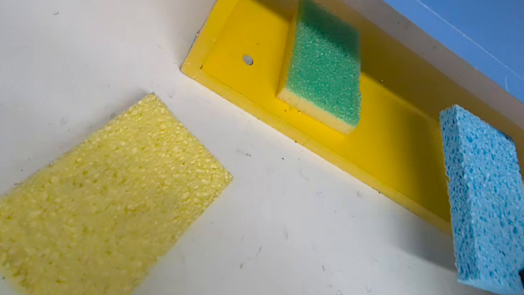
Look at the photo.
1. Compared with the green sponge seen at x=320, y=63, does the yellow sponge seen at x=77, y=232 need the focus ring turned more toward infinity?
no
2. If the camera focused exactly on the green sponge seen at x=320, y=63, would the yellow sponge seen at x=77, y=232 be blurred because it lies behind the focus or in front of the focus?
in front of the focus
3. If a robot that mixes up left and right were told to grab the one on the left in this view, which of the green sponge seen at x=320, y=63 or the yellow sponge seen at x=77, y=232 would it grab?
the green sponge
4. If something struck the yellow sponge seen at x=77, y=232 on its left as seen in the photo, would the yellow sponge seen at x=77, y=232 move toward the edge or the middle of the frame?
the middle
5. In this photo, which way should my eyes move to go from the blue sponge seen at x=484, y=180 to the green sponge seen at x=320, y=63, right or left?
left
